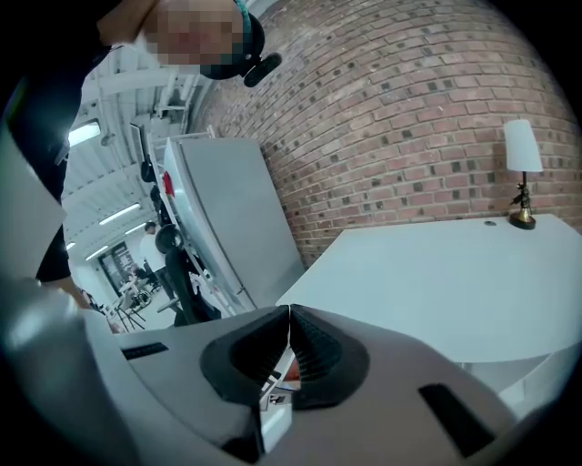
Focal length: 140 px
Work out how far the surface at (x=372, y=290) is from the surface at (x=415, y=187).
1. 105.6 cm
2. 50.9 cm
2
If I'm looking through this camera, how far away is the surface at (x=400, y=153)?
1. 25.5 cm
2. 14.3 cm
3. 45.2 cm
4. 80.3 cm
3
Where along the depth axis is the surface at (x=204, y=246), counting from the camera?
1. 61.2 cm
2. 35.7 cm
1
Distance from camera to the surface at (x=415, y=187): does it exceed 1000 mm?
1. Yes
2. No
2
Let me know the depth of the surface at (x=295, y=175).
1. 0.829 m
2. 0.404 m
1
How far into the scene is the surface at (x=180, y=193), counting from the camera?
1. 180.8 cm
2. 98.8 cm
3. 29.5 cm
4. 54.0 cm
4
